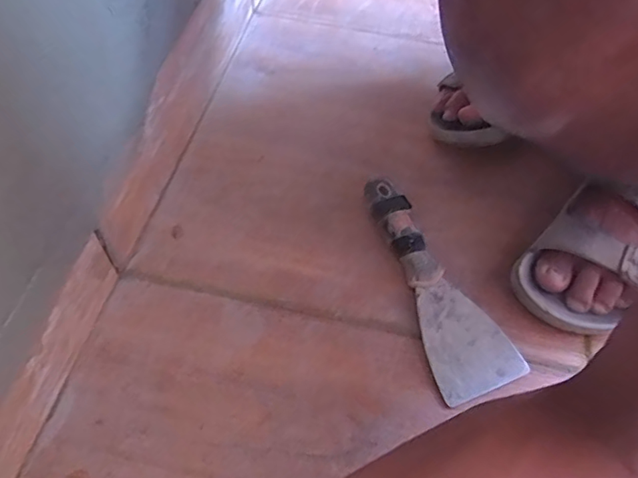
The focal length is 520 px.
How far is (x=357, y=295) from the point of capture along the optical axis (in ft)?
1.416

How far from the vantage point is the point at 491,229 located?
480 mm

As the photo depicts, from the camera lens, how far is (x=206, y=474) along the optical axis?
13.62 inches

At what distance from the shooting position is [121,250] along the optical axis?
0.430 meters

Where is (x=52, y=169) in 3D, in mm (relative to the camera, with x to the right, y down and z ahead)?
(-163, -42, 318)

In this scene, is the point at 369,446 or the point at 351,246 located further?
the point at 351,246

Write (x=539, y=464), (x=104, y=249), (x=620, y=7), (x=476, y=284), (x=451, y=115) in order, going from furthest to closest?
1. (x=451, y=115)
2. (x=476, y=284)
3. (x=104, y=249)
4. (x=539, y=464)
5. (x=620, y=7)

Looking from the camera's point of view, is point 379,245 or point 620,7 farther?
point 379,245

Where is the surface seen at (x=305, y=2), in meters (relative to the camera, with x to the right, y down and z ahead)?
(-0.017, -0.305, 0.671)

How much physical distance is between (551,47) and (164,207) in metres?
0.370

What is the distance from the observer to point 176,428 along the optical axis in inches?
14.35

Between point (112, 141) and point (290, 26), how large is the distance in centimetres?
34.6

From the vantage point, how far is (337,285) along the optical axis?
17.17 inches

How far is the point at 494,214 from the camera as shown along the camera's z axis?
49.0cm

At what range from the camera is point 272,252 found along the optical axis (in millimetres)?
454

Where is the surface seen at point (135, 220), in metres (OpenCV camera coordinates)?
(-0.156, -0.016, 0.441)

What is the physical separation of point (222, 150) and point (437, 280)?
0.796ft

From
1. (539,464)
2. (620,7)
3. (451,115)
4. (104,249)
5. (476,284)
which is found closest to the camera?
(620,7)

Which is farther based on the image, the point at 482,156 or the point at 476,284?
the point at 482,156

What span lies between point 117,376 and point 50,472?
72 mm

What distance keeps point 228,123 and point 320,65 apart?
0.143 metres

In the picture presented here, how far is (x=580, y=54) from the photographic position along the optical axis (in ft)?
0.562

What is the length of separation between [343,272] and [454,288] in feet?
0.306
